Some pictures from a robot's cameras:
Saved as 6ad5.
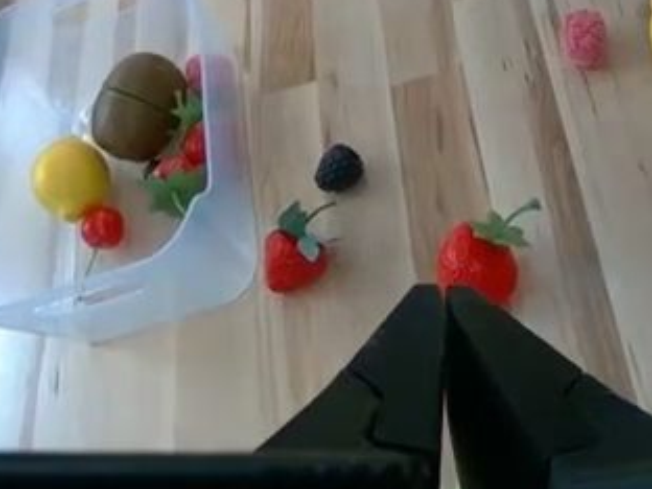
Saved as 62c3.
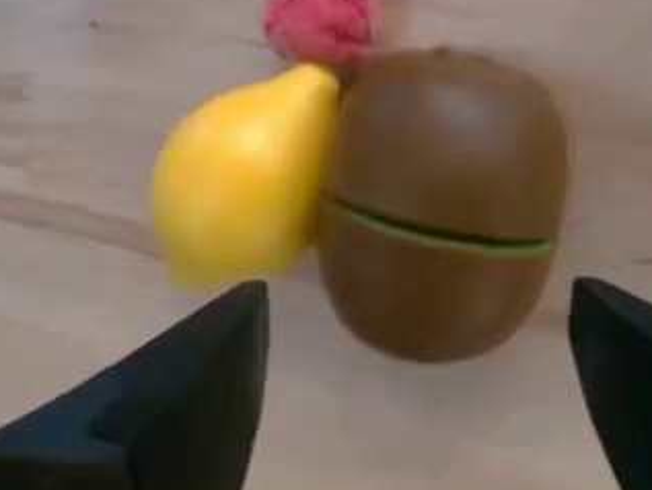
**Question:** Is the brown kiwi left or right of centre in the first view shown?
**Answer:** left

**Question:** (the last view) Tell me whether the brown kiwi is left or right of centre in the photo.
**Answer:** right

